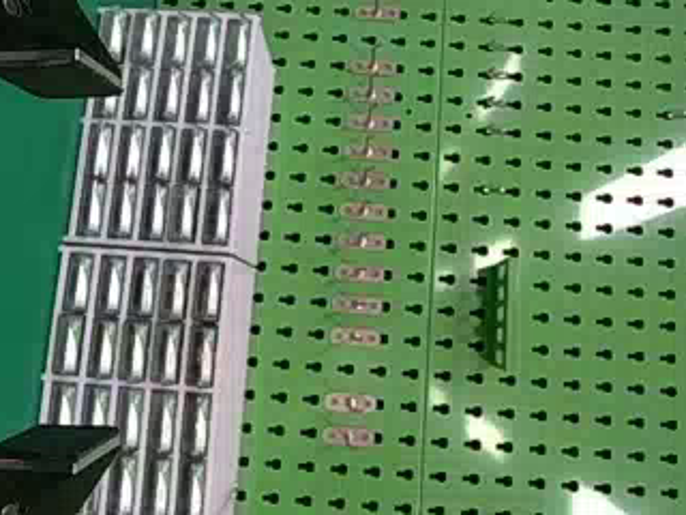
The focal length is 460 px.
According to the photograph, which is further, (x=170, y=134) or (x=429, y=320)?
(x=429, y=320)

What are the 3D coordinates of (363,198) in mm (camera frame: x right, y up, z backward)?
(33, 95, -752)

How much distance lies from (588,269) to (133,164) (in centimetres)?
68.9

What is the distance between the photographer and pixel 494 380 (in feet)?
2.330

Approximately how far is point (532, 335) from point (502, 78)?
0.428 m

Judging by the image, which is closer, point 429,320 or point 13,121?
point 13,121

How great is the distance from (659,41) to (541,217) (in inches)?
14.73

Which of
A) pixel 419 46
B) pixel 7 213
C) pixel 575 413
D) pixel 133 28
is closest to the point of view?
pixel 7 213

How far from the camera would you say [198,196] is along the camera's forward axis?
59.5cm

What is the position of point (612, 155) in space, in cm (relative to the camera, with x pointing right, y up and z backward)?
(44.1, 16.7, -75.6)

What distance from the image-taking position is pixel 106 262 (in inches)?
22.89

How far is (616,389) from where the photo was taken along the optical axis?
70.6cm

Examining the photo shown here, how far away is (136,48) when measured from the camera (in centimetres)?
61.9

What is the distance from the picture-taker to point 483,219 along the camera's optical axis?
0.765 meters

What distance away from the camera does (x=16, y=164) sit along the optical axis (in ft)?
1.660

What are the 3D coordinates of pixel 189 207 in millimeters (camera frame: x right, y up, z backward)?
(-194, 64, -586)

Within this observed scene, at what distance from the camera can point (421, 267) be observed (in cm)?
73.5

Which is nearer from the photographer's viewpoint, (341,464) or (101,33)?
(101,33)

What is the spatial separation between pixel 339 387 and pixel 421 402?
12.7 cm

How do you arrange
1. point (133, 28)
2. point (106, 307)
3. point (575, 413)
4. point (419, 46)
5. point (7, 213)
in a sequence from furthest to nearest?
point (419, 46) > point (575, 413) > point (133, 28) > point (106, 307) > point (7, 213)

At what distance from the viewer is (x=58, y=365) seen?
0.565 metres

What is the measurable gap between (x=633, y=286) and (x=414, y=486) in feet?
1.514

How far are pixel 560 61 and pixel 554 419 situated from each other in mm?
586
